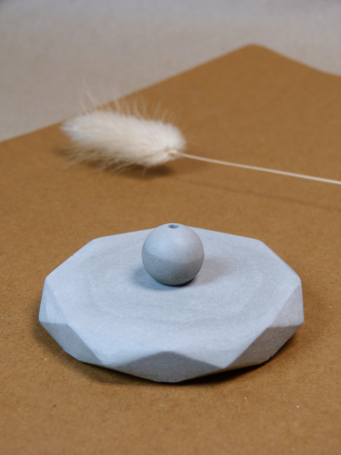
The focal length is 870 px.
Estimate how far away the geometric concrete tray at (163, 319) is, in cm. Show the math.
Opposite edges: (39, 309), (302, 301)
Actual size ≈ 10.1 cm
Size in the image = √((302 − 39)² + (309 − 301)²) = 263 px
Distance from the camera = focal length × actual size / size in the image = 870 × 10.1 / 263 = 33.4 cm
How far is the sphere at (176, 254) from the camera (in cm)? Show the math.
Opposite edges: (141, 254), (204, 254)
Actual size ≈ 2.3 cm
Size in the image = 204 − 141 = 63 px
Distance from the camera = focal length × actual size / size in the image = 870 × 2.3 / 63 = 31.8 cm
